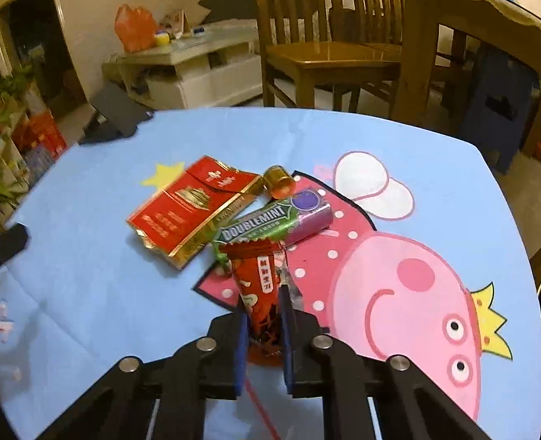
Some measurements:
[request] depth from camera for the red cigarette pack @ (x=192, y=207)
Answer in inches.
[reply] 7.2 in.
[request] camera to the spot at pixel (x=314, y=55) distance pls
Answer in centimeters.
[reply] 62.5 cm.
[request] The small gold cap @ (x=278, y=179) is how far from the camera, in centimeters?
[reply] 19.6 cm.
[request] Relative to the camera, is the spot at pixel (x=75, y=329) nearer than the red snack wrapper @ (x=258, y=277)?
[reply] No.
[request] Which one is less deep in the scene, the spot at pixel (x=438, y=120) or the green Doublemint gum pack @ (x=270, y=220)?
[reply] The green Doublemint gum pack @ (x=270, y=220).
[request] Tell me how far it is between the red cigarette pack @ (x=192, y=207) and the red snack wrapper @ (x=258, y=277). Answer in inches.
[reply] 3.8 in.
